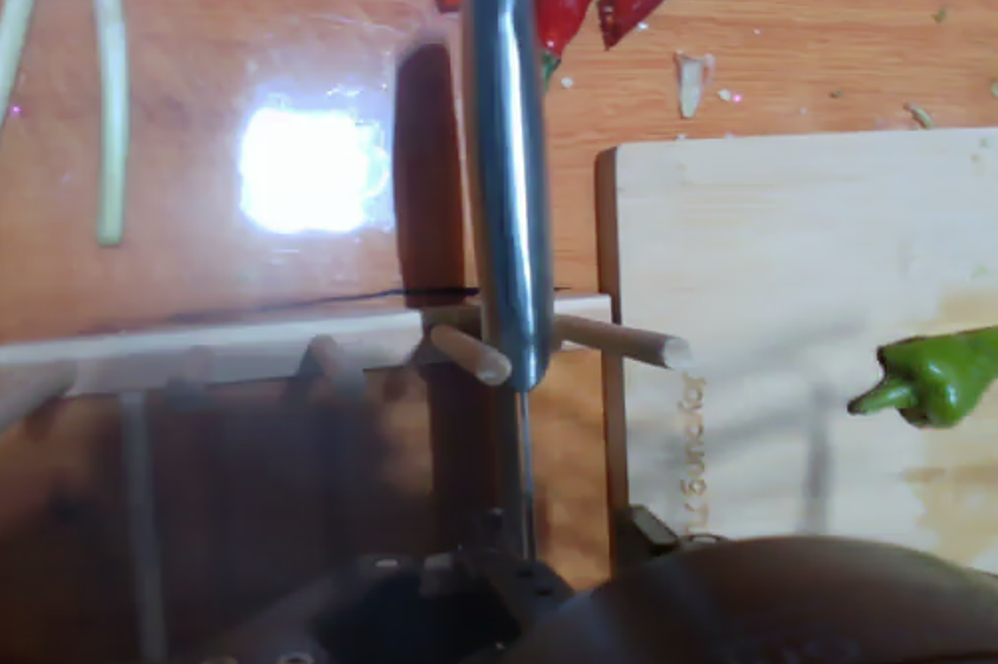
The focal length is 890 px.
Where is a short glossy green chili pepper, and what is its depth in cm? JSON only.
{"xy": [943, 369], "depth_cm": 31.1}
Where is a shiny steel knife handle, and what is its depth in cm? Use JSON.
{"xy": [502, 96], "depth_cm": 20.9}
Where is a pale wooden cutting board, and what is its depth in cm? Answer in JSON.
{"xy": [820, 244], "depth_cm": 30.9}
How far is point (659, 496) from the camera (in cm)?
30.4
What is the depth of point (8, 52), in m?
0.28
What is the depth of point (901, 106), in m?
0.33
